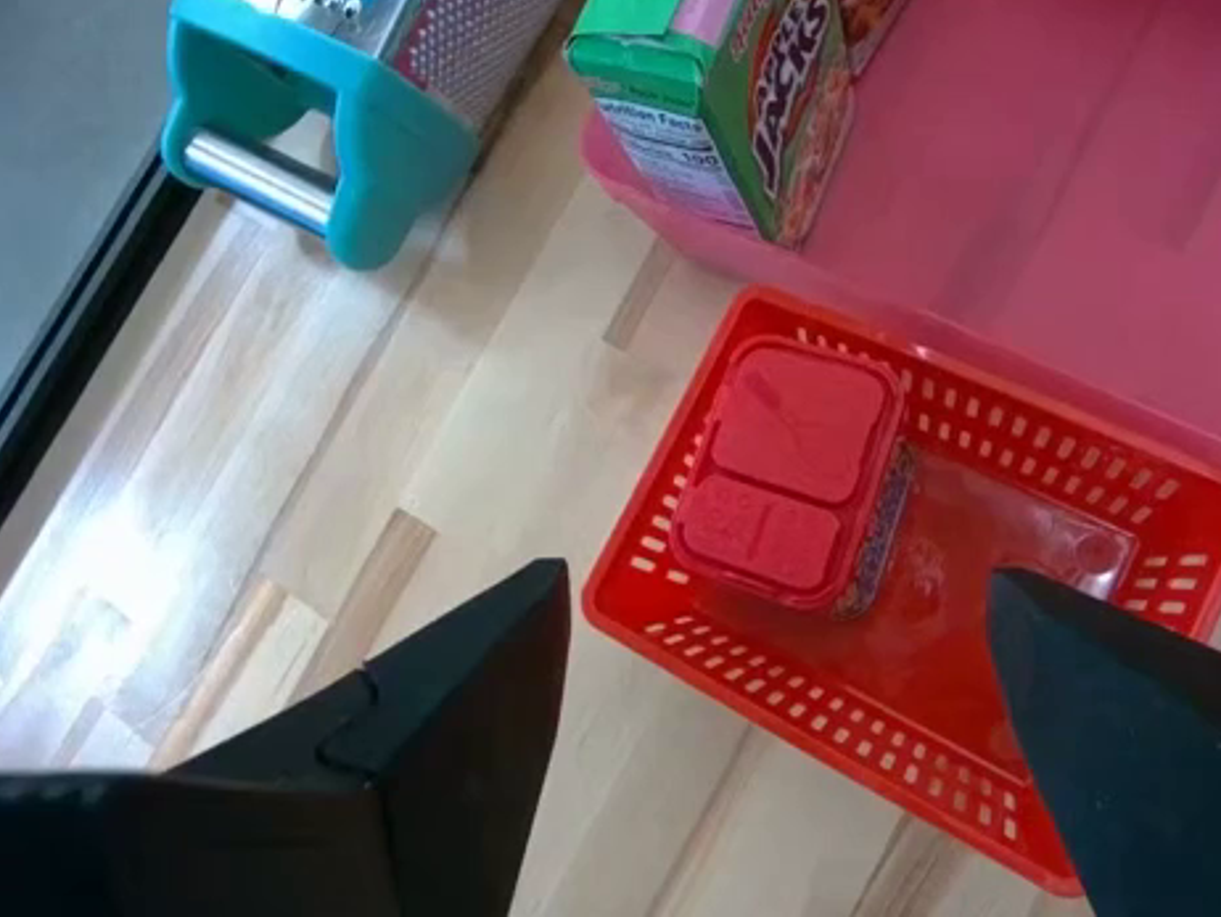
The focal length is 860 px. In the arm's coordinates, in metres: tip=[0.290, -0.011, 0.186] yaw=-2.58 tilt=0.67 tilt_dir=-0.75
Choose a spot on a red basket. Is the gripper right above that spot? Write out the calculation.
Red basket: at (873, 688)
Spot straight below the gripper: (844, 666)
Gap right in the picture ≈ 0.009 m
Gap up in the picture ≈ -0.007 m
Picture right, in the arm's axes = (cos(yaw), sin(yaw)) = (cos(-2.58), sin(-2.58)) = (-0.846, -0.533)
Picture up, in the arm's axes = (-sin(yaw), cos(yaw)) = (0.533, -0.846)
Move = gap right × picture right + gap up × picture up = 0.009 × (-0.846, -0.533) + (-0.007) × (0.533, -0.846) = (-0.011, 0.001) m
Goal = tip + move = (0.290, -0.011) + (-0.011, 0.001) = (0.279, -0.010) m
Distance to move = √((-0.011)² + 0.001²) = 0.011 m
Lined up (within 0.02 m)? 0.011 < 0.02, so yes
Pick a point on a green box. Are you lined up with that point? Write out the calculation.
Green box: at (714, 70)
Spot straight below the gripper: (844, 666)
Gap right in the picture ≈ -0.019 m
Gap up in the picture ≈ 0.136 m
Picture right, in the arm's axes = (cos(yaw), sin(yaw)) = (cos(-2.58), sin(-2.58)) = (-0.846, -0.533)
Picture up, in the arm's axes = (-sin(yaw), cos(yaw)) = (0.533, -0.846)
Move = gap right × picture right + gap up × picture up = -0.019 × (-0.846, -0.533) + 0.136 × (0.533, -0.846) = (0.089, -0.105) m
Goal = tip + move = (0.290, -0.011) + (0.089, -0.105) = (0.379, -0.116) m
Distance to move = √(0.089² + (-0.105)²) = 0.138 m
Lined up (within 0.02 m)? 0.138 ≥ 0.02, so no
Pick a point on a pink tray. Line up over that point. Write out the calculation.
Pink tray: at (1185, 199)
Spot straight below the gripper: (844, 666)
Gap right in the picture ≈ 0.122 m
Gap up in the picture ≈ 0.151 m
Picture right, in the arm's axes = (cos(yaw), sin(yaw)) = (cos(-2.58), sin(-2.58)) = (-0.846, -0.533)
Picture up, in the arm's axes = (-sin(yaw), cos(yaw)) = (0.533, -0.846)
Move = gap right × picture right + gap up × picture up = 0.122 × (-0.846, -0.533) + 0.151 × (0.533, -0.846) = (-0.023, -0.193) m
Goal = tip + move = (0.290, -0.011) + (-0.023, -0.193) = (0.267, -0.204) m
Distance to move = √((-0.023)² + (-0.193)²) = 0.194 m
Lined up to begin with (within 0.02 m)? 0.194 ≥ 0.02, so no
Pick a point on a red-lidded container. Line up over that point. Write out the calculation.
Red-lidded container: at (804, 418)
Spot straight below the gripper: (844, 666)
Gap right in the picture ≈ -0.003 m
Gap up in the picture ≈ 0.057 m
Picture right, in the arm's axes = (cos(yaw), sin(yaw)) = (cos(-2.58), sin(-2.58)) = (-0.846, -0.533)
Picture up, in the arm's axes = (-sin(yaw), cos(yaw)) = (0.533, -0.846)
Move = gap right × picture right + gap up × picture up = -0.003 × (-0.846, -0.533) + 0.057 × (0.533, -0.846) = (0.033, -0.047) m
Goal = tip + move = (0.290, -0.011) + (0.033, -0.047) = (0.323, -0.058) m
Distance to move = √(0.033² + (-0.047)²) = 0.057 m
Lined up to begin with (within 0.02 m)? 0.057 ≥ 0.02, so no
